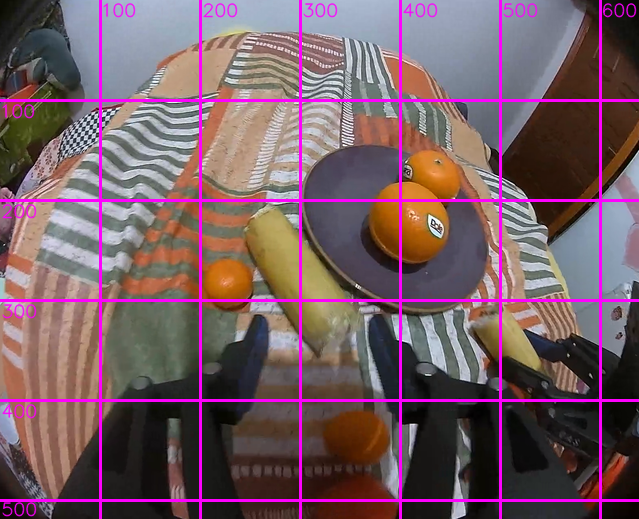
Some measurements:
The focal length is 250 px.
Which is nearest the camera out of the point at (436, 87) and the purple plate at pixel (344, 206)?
The purple plate at pixel (344, 206), by the look of it.
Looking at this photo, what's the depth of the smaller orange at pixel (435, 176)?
I'd say 21.4 centimeters.
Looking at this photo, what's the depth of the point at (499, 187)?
The depth is 30.5 centimeters.
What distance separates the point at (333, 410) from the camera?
Around 13.6 centimeters.
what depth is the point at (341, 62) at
It's roughly 36.7 centimeters from the lens.
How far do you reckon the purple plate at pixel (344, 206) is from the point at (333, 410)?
About 16.5 centimeters, straight-line.
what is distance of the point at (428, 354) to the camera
Roughly 16.2 centimeters from the viewpoint.
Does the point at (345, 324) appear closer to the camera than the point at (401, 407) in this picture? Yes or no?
No
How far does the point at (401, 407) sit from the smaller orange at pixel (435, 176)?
They're about 21.4 centimeters apart.
